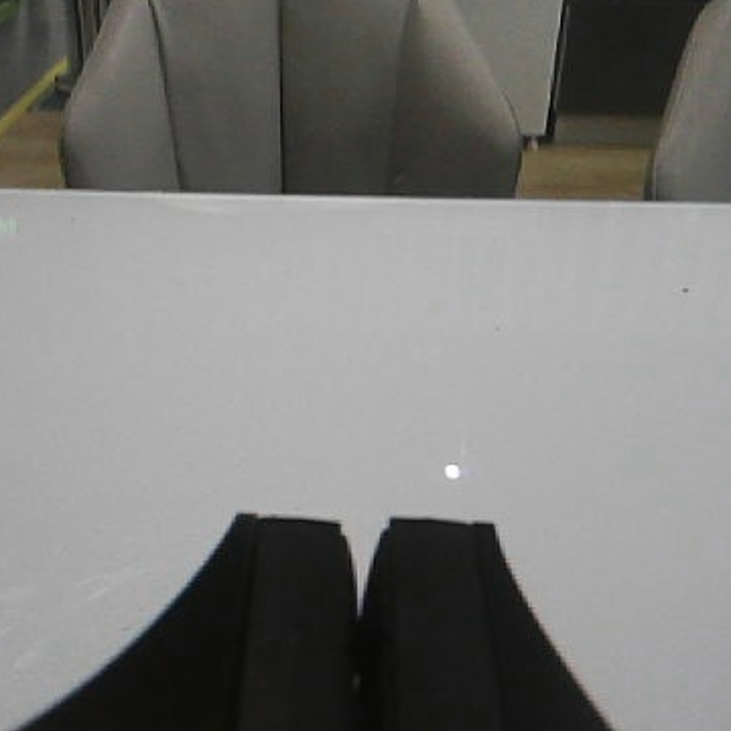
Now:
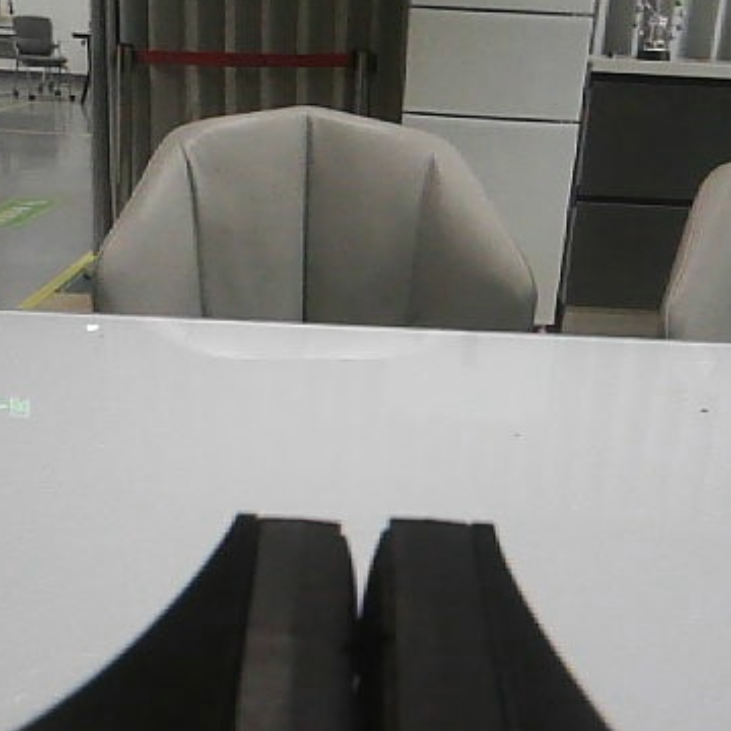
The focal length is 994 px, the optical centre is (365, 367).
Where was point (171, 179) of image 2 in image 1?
[135, 24]
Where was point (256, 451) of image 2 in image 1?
[236, 355]
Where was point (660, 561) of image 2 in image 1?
[634, 470]
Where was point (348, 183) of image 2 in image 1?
[323, 23]
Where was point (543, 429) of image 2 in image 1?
[524, 315]
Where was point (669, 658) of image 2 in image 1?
[637, 582]
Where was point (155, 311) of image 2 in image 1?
[127, 174]
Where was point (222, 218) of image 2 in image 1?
[191, 68]
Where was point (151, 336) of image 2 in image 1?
[124, 213]
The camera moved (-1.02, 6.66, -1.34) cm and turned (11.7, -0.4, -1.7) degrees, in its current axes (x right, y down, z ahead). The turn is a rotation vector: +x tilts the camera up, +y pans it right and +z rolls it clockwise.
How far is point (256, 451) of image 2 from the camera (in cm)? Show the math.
In image 1: (236, 355)
Lens distortion: small
Corrected for the turn = (236, 355) rotated by (-11.7, 0.4, 1.7) degrees = (238, 556)
Shift in y = 556 - 451 = 105 px
Pixels from centre = 556 - 367 = 189 px
Depth = (focal length * move down - pixels from centre * move ahead) / shift = (994 * 6.66 - 189 * (-1.34)) / 105 = (6620.04 - (-253.26)) / 105 = 6873.3 / 105 = 65.5 cm
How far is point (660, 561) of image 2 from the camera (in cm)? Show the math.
In image 1: (634, 470)
Lens distortion: small
Corrected for the turn = (634, 470) rotated by (-11.7, 0.4, 1.7) degrees = (647, 692)
Shift in y = 692 - 561 = 131 px
Pixels from centre = 692 - 367 = 325 px
Depth = (focal length * move down - pixels from centre * move ahead) / shift = (994 * 6.66 - 325 * (-1.34)) / 131 = (6620.04 - (-435.5)) / 131 = 7055.54 / 131 = 53.9 cm
